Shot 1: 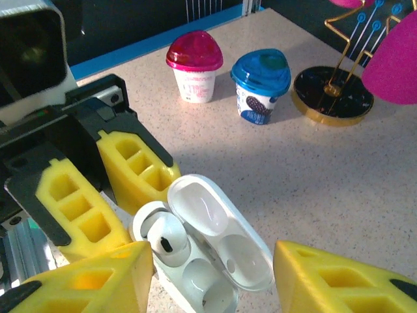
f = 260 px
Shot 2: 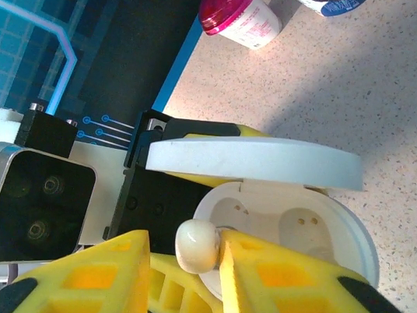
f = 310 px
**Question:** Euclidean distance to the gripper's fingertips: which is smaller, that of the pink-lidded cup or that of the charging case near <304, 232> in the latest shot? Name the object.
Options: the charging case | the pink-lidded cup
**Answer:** the charging case

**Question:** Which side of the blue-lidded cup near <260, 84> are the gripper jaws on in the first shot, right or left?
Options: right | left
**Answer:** left

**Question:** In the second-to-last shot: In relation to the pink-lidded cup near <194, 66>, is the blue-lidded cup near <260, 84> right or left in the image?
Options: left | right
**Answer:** right

